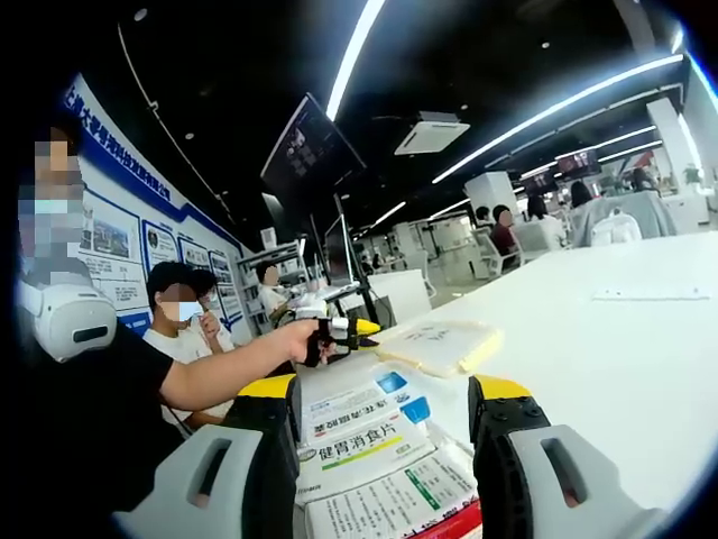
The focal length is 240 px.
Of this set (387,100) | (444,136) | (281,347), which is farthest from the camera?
(444,136)

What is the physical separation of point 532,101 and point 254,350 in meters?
4.37

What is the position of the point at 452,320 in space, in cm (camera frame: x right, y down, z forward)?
(15.5, 10.8, 52.3)

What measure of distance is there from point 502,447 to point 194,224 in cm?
345.2

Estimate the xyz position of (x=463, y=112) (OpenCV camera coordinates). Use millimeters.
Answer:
(1179, -2403, 2819)

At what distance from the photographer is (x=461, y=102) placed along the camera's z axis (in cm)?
257.1

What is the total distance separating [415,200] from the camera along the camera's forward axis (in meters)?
5.16

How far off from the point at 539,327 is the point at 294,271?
15.097 ft

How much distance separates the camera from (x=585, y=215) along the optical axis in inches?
35.00

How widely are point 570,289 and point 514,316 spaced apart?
18.4cm

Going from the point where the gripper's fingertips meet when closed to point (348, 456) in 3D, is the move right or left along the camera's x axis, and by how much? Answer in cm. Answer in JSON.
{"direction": "left", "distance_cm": 4.0}

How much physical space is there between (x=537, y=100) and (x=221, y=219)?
5684 millimetres

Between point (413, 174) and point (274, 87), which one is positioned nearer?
point (274, 87)

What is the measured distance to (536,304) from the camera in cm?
45.7

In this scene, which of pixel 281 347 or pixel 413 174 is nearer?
pixel 281 347

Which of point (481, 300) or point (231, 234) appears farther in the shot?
point (231, 234)

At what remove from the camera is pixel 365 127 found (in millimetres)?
2827

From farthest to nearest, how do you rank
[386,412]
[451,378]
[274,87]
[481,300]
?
1. [274,87]
2. [481,300]
3. [451,378]
4. [386,412]

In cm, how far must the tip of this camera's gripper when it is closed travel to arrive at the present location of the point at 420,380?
24.7

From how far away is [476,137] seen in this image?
3.60m

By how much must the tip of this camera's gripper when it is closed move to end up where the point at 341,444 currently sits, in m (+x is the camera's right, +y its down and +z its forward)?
(-0.048, 0.088, 0.033)

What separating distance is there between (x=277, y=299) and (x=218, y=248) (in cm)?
205.9

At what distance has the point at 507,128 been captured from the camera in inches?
129.05

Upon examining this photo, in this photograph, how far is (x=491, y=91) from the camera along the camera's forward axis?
2.30 meters

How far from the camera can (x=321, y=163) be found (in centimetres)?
80.0

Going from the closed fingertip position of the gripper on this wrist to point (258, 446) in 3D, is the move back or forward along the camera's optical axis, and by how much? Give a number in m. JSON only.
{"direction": "back", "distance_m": 0.078}

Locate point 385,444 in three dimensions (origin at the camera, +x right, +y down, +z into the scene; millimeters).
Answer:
(0, 134, 153)
